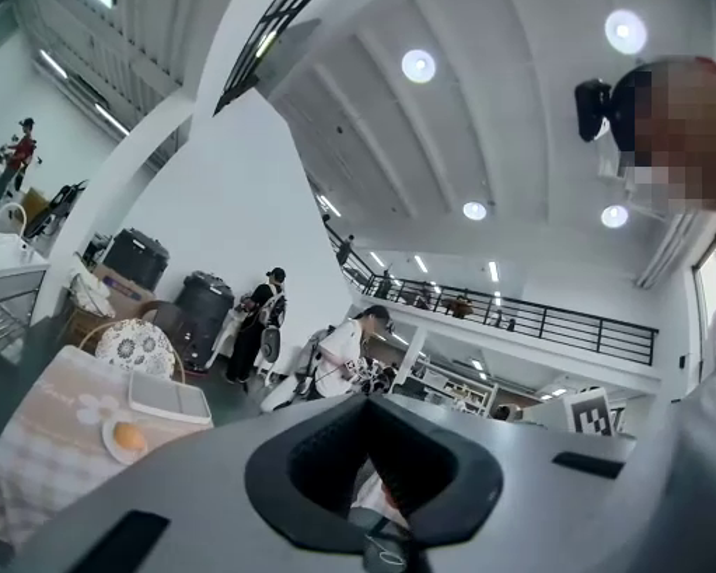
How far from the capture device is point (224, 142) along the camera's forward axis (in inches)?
91.24

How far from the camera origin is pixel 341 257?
617.6 centimetres

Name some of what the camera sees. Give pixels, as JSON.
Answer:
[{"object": "plate", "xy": [111, 446]}]

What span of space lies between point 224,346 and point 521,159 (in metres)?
6.733

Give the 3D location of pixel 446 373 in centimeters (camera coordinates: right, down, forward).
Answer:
(219.0, 215.2, 478.3)

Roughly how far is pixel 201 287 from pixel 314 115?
18.440ft

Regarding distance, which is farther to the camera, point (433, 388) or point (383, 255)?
point (383, 255)

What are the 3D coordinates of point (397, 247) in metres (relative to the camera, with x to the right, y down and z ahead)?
(1.276, -1.286, 6.778)

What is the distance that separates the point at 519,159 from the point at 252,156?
5.278 meters

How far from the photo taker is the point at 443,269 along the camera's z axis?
6806 millimetres

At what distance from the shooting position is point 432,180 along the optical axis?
17.685ft

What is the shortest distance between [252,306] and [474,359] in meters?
6.209

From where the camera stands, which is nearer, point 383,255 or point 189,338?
point 189,338

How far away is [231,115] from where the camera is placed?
2285mm

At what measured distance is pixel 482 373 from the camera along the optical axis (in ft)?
19.681

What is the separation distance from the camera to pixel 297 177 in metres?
3.225

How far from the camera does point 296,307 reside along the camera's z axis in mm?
3517

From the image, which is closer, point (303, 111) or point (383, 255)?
point (303, 111)
